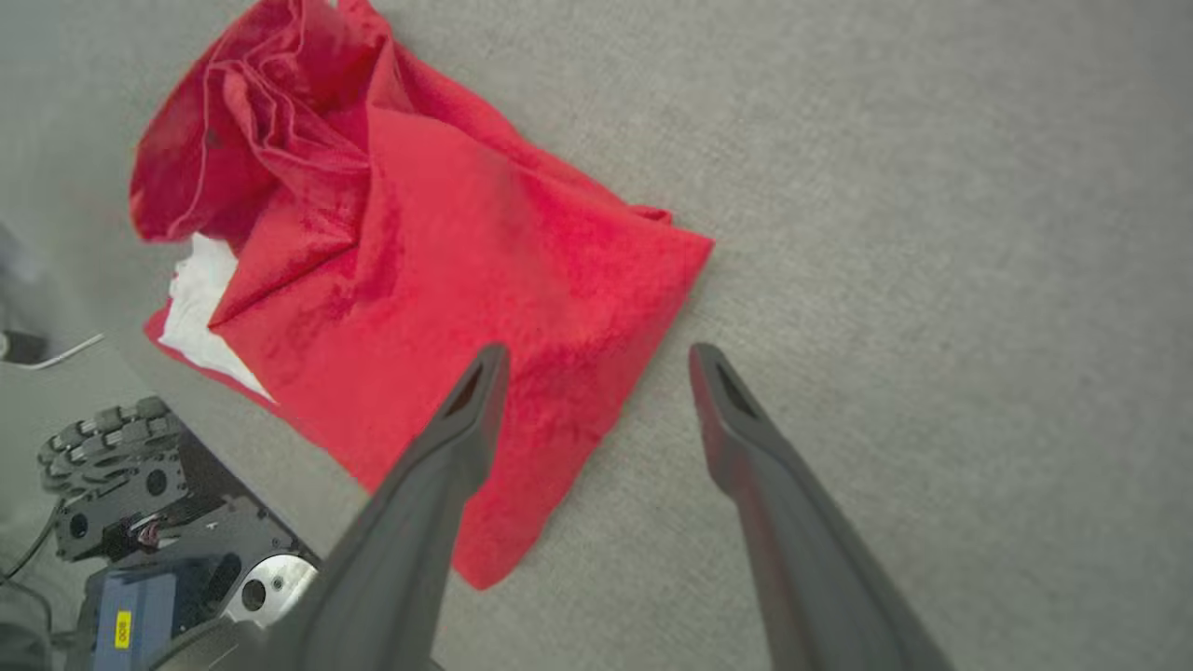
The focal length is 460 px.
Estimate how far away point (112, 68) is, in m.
0.244
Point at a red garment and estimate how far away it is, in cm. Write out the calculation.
Location: (447, 253)
Opposite edges: (158, 111), (611, 426)
Size in the image = √((611 - 158)² + (426 - 111)²) = 552 px
Real size ≈ 19.7 cm
Distance = focal length · real size / size in the image = 460 · 19.7 / 552 = 16.4 cm
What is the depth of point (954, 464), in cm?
15.4
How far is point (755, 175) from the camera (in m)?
0.179
